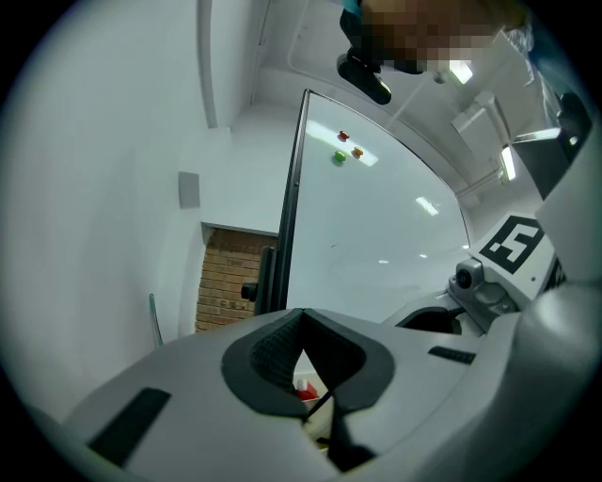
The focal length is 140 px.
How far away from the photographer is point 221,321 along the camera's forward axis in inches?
31.62

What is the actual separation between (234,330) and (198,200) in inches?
37.36

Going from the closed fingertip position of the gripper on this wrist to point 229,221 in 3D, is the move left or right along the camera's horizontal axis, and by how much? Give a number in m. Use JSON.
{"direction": "left", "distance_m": 0.473}

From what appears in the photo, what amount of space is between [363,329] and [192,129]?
116.3 cm

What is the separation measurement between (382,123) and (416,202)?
1915 mm

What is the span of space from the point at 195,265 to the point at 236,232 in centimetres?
36.0

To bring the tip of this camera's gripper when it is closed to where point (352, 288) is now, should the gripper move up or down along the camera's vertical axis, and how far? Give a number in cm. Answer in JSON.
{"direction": "down", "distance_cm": 2.0}

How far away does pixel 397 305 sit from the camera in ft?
0.755

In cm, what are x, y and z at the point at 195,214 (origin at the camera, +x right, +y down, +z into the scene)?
(-65.7, -16.7, 75.3)

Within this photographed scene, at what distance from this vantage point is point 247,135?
1.074 metres

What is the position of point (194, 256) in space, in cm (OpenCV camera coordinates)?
(-66.6, 9.6, 76.0)

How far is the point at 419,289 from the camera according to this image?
0.863ft

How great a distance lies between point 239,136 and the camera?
1.046 m

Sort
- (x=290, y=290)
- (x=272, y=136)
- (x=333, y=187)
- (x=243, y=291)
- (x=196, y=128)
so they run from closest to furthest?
1. (x=243, y=291)
2. (x=290, y=290)
3. (x=333, y=187)
4. (x=196, y=128)
5. (x=272, y=136)

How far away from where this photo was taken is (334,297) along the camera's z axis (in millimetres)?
194

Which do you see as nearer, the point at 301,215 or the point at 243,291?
the point at 243,291

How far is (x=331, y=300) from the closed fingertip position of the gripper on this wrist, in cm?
9.4

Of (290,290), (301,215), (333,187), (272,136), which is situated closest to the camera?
(290,290)

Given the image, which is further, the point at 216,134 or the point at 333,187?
the point at 216,134

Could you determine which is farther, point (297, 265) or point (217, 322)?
point (217, 322)

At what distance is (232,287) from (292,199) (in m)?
0.890

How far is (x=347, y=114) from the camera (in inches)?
14.73

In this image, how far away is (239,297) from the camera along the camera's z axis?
34.48 inches

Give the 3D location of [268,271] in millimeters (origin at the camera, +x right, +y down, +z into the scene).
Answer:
(-38, 36, 162)

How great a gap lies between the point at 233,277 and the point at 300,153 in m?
0.897

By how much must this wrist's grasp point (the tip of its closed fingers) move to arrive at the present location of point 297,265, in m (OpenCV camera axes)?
(-0.013, -0.021, 0.079)

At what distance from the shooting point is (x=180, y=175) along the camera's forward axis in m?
0.638
